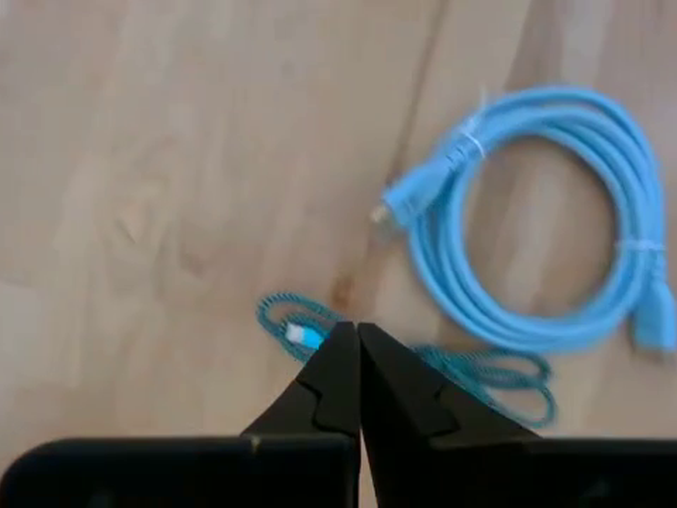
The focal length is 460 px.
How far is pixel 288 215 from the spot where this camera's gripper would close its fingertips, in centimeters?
11.7

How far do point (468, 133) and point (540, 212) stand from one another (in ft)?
0.210

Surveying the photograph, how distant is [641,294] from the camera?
241 millimetres

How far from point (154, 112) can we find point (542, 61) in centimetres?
19.7

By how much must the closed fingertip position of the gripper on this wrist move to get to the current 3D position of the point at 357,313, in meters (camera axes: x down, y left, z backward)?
(0.009, -0.005, -0.114)

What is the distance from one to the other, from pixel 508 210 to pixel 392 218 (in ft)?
0.243

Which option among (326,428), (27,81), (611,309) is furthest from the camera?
(611,309)

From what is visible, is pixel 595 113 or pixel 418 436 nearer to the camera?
pixel 418 436

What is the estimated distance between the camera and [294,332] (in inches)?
8.18

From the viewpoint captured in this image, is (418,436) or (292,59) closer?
(418,436)

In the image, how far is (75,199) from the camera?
0.198 meters

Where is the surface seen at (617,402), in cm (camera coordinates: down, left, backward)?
(8.0, -14.9, -25.2)

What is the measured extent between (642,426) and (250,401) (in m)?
0.212

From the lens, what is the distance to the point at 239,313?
0.212 m

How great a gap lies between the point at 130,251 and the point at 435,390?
6.78 inches

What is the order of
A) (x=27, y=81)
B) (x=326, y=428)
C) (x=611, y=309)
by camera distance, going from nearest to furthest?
(x=326, y=428) < (x=27, y=81) < (x=611, y=309)

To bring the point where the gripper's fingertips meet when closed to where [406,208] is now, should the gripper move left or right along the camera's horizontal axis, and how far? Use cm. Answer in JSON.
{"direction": "right", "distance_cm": 2.6}

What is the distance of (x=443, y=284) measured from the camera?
218 mm

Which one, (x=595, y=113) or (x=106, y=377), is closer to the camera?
(x=106, y=377)

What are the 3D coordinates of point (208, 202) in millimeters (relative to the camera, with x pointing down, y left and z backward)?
(-24, 61, -210)

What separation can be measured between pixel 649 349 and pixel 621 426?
45 millimetres

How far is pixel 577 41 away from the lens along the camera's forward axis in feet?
0.812

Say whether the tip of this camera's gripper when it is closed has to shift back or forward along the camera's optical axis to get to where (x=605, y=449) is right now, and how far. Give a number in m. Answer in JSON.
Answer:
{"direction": "back", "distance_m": 0.073}

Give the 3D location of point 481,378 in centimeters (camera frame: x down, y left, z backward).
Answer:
(6.2, -7.0, -22.9)

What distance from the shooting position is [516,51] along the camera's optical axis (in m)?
0.240

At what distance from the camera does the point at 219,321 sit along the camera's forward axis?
0.210 meters

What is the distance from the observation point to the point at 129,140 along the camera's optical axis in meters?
0.202
